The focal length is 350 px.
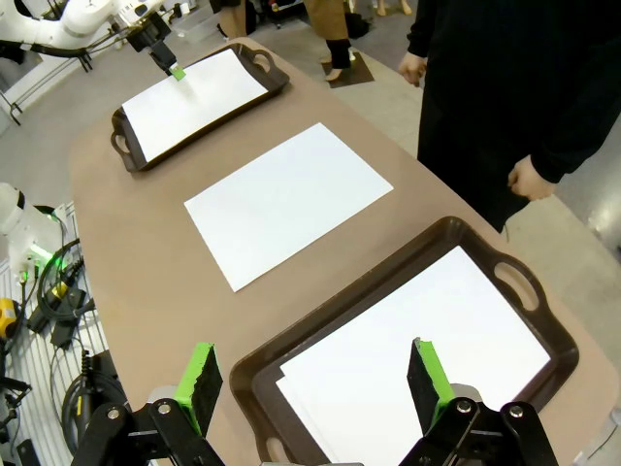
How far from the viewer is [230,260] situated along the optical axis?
52.4 centimetres

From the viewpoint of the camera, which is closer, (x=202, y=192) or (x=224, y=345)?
(x=224, y=345)

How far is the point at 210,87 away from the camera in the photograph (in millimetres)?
755

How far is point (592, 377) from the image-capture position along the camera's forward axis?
352 millimetres

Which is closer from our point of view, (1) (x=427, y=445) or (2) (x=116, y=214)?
(1) (x=427, y=445)

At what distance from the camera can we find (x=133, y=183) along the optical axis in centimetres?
64.4

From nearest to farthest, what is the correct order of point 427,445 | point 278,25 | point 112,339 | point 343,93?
point 427,445, point 112,339, point 343,93, point 278,25

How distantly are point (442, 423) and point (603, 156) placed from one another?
7.805 ft

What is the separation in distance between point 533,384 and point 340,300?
28.6 centimetres

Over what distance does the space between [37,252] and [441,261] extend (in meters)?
0.903

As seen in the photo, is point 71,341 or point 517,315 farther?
point 71,341

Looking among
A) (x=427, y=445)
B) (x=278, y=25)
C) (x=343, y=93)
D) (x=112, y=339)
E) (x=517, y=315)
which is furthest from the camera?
(x=278, y=25)

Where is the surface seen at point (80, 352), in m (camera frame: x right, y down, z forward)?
(-0.516, 0.241, 0.632)

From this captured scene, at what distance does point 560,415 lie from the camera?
0.340m

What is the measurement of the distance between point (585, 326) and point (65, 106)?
435.8 cm

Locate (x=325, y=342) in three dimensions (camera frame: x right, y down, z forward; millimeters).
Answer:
(17, 126, 439)

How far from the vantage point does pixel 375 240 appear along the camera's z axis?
50.7 centimetres

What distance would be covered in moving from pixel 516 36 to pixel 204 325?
2.138 feet

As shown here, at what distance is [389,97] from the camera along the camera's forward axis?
198.4 centimetres

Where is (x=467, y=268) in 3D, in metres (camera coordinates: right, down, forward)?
(0.217, 0.034, 0.457)

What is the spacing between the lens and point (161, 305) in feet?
1.653

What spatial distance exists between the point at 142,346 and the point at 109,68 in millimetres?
3633

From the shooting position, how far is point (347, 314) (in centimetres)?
45.2
